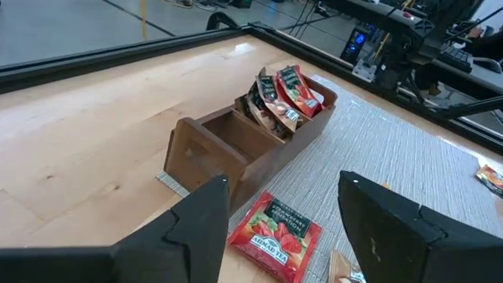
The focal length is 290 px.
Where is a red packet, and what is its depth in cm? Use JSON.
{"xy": [274, 233], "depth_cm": 25.2}
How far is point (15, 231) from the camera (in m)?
0.191
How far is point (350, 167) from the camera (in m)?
0.390
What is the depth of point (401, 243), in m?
0.066
